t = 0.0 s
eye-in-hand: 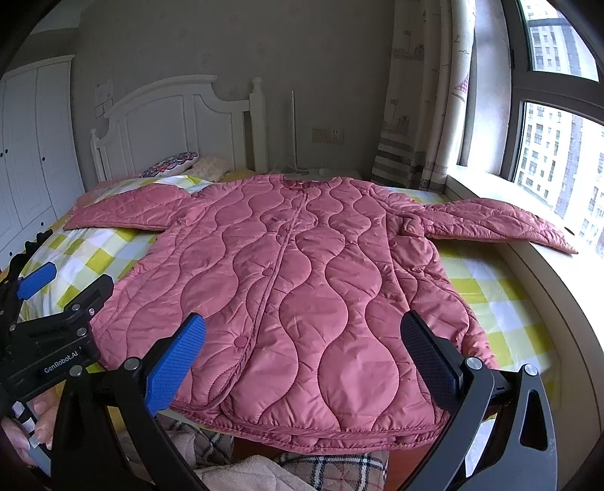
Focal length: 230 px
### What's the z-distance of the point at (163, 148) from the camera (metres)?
About 1.46 m.

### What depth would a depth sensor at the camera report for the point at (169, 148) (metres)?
About 1.46 m.

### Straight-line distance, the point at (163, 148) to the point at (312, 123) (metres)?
About 1.13 m.

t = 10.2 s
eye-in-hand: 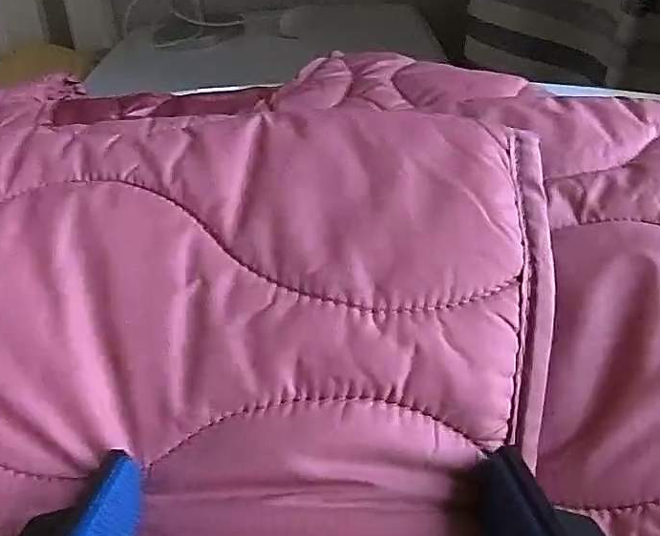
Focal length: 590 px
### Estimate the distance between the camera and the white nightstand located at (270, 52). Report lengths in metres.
About 1.02 m.

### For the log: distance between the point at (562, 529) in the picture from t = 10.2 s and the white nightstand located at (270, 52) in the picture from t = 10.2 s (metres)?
About 1.04 m.

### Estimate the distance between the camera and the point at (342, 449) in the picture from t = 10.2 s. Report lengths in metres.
About 0.11 m.

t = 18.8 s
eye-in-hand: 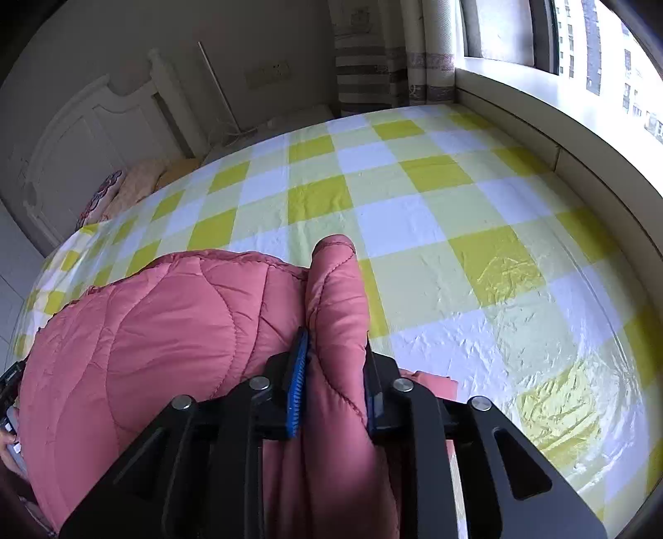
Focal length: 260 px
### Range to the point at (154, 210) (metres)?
About 0.30 m.

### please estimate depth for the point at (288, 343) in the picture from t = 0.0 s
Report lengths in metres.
About 0.23 m.

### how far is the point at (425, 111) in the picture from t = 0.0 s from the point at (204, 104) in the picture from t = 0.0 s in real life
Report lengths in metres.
About 1.36 m.

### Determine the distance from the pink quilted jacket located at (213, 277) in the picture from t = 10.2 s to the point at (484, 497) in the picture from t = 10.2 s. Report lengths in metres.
About 0.07 m.

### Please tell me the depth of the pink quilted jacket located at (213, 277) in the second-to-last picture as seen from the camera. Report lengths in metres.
About 0.12 m.

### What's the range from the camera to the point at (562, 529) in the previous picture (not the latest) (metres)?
About 0.08 m.

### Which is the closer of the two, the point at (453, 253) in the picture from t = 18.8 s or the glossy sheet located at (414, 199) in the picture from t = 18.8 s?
The point at (453, 253) in the picture from t = 18.8 s.

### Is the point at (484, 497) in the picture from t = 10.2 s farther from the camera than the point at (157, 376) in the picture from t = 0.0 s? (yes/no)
Yes.

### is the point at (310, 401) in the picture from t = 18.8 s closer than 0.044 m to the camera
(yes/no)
No.

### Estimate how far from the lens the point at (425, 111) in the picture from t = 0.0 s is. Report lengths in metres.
About 0.70 m.

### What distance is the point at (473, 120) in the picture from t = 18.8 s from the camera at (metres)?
About 0.25 m.

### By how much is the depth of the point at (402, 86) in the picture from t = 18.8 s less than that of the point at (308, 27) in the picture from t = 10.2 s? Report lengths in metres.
0.62 m.

